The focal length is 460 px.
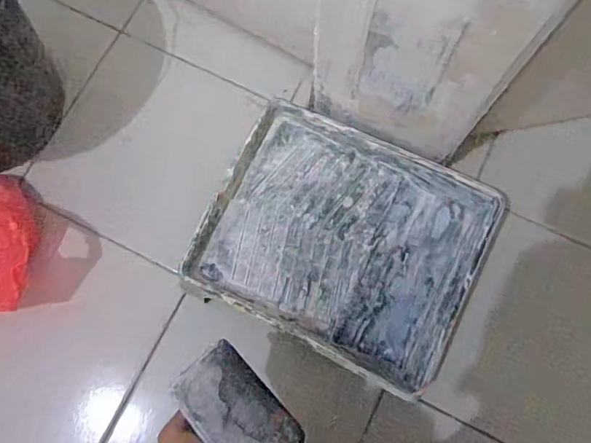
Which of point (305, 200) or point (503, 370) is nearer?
point (305, 200)

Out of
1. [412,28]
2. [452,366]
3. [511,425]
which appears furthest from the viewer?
[511,425]

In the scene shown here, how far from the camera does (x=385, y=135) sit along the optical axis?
60.4 centimetres

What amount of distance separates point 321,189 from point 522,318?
371 mm

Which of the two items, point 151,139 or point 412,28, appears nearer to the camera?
point 412,28

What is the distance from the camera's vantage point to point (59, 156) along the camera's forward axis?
67.6cm

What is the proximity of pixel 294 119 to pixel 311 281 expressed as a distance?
229mm

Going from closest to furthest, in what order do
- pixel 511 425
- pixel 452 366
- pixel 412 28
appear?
pixel 412 28
pixel 452 366
pixel 511 425

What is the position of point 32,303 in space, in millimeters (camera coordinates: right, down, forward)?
(-358, 112, 628)

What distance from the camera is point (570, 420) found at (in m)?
0.64

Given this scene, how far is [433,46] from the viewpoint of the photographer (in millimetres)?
430

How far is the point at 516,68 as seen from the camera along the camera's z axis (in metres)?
0.42

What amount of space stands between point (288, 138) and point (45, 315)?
41.6 cm

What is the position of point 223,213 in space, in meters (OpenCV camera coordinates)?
(-0.097, -0.010, 0.621)

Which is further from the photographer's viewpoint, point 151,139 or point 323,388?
point 151,139

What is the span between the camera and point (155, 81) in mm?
718

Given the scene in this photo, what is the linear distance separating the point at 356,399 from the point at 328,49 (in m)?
0.44

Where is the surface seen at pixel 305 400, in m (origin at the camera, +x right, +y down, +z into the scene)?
(0.014, 0.238, 0.615)

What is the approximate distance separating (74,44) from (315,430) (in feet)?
2.19

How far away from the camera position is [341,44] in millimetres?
505

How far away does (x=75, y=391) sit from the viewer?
26.37 inches

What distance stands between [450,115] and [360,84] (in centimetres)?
11.1

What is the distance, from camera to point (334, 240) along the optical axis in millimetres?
619
